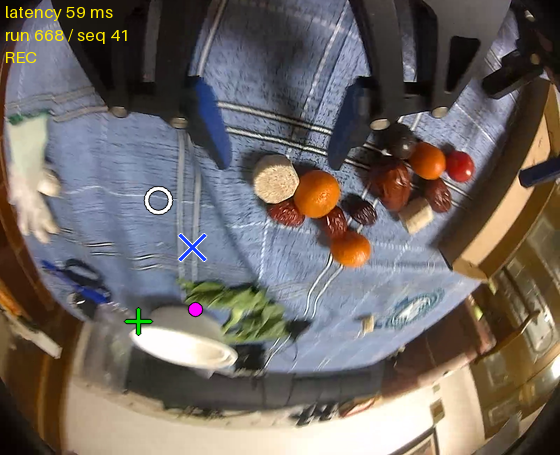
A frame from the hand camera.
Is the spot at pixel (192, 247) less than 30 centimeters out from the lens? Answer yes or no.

Yes.

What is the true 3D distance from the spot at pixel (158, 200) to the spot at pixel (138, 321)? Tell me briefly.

Approximately 26.3 centimeters.

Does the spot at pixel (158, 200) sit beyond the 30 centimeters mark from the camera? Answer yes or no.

No.

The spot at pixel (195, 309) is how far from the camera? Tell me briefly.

Approximately 24.5 centimeters.

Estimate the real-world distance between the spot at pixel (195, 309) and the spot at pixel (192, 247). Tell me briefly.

approx 11.3 centimeters

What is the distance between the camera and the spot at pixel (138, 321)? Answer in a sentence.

I'd estimate 27.1 centimeters.

